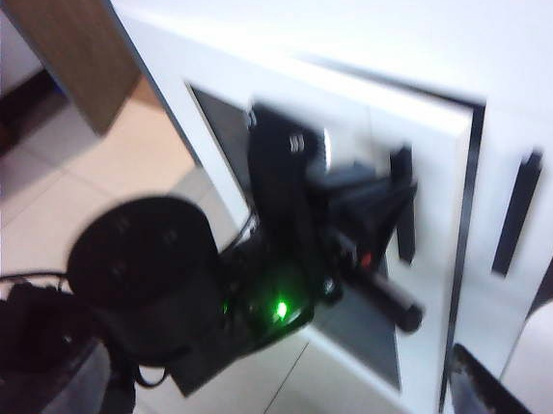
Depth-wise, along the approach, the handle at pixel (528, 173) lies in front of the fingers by eighteen centimetres.
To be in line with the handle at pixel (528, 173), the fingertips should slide fourteen centimetres right.
